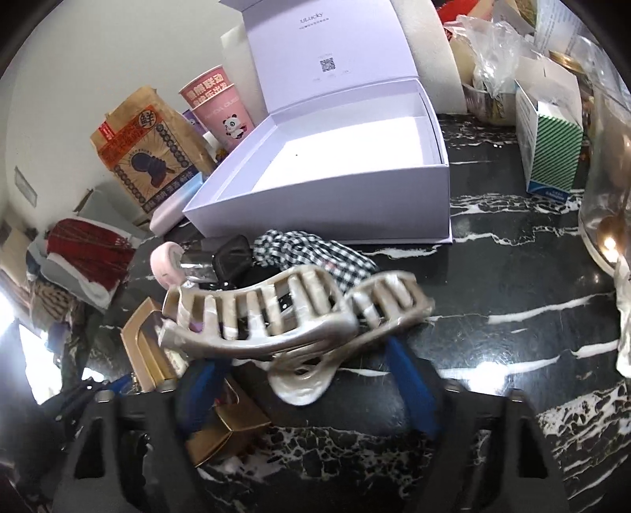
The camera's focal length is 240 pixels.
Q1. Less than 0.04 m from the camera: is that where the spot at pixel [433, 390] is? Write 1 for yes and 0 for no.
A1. 0

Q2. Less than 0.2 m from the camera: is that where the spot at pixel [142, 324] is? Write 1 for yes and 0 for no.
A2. 1

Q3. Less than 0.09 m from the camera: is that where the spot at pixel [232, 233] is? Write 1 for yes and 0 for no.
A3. 0

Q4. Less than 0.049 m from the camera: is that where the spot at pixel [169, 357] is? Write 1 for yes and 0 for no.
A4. 0

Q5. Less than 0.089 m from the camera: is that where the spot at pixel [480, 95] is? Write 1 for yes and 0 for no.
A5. 0

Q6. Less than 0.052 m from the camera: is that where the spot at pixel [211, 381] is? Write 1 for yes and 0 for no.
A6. 0

